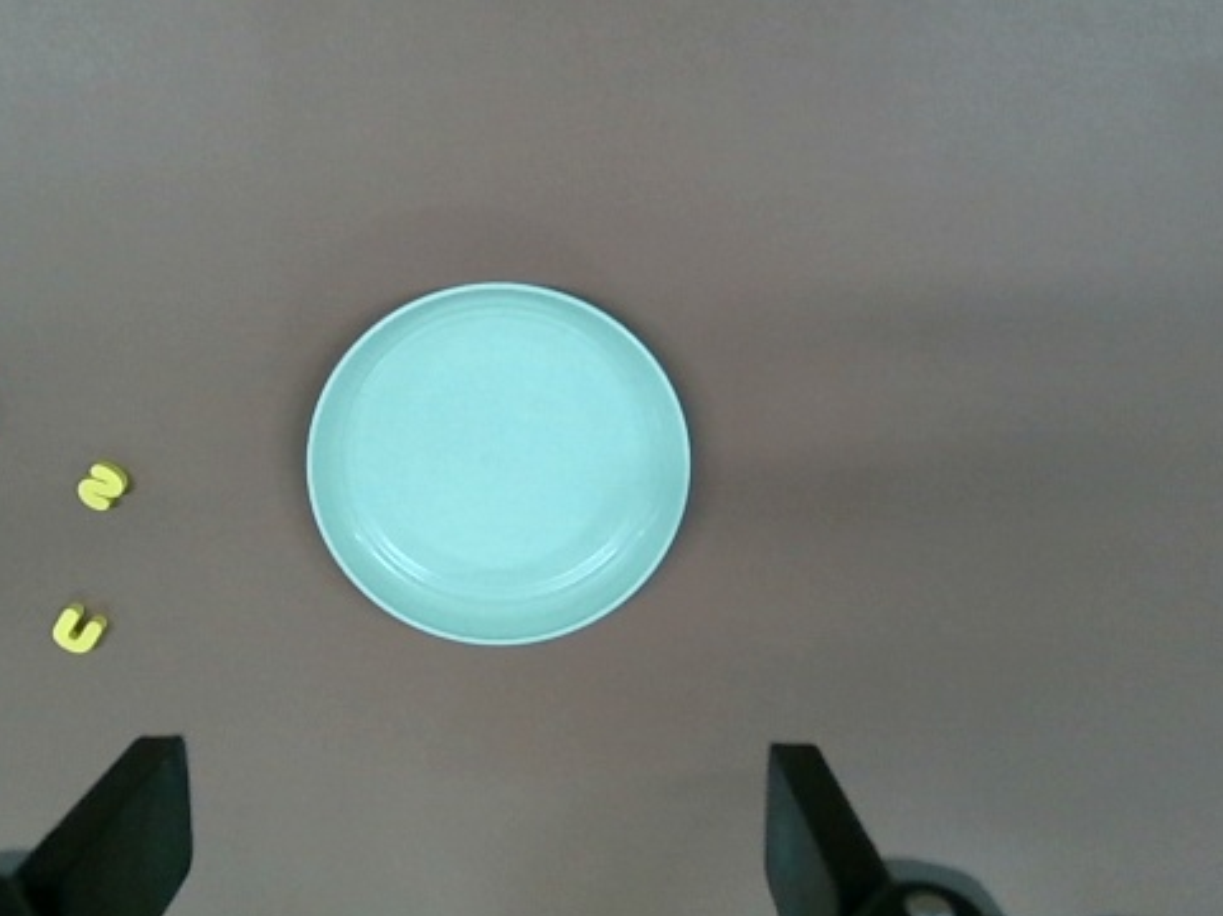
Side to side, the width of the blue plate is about 19.7 centimetres.
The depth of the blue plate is 52.6 centimetres.
